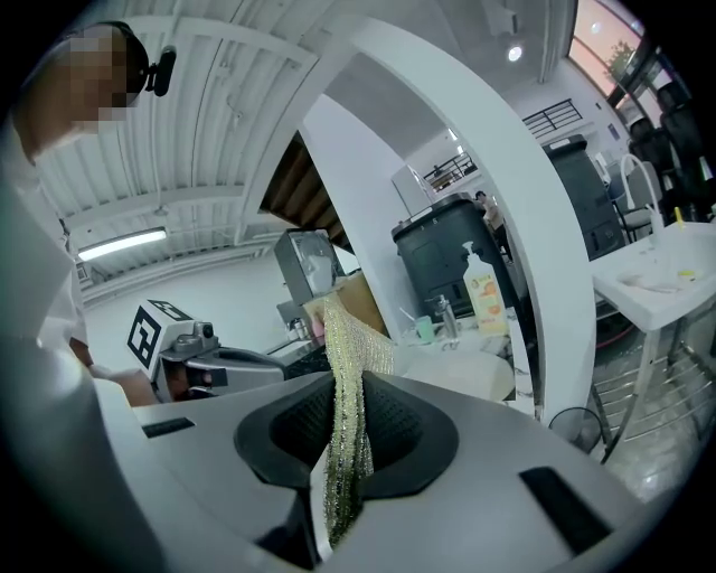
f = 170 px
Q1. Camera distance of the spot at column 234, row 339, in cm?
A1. 254.1 cm

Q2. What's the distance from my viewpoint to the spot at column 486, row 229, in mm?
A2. 762 mm

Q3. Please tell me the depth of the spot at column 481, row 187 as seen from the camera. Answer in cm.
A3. 436.3 cm

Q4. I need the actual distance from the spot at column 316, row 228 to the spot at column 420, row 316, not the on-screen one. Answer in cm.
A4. 166.0 cm

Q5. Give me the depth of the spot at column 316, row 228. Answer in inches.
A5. 83.9 in

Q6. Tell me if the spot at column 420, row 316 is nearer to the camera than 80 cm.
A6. No

